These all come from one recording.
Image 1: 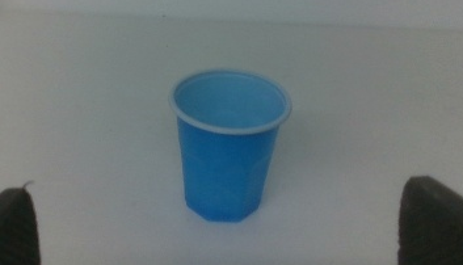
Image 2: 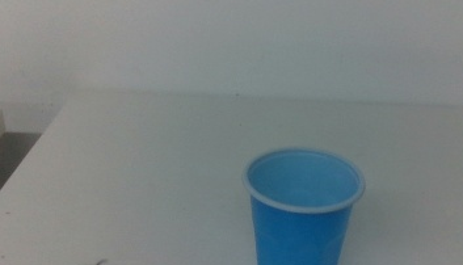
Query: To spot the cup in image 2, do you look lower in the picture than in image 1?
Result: yes
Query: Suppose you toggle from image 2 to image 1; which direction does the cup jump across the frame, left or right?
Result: left
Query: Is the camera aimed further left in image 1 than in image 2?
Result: no
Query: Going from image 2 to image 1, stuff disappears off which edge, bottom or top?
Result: top
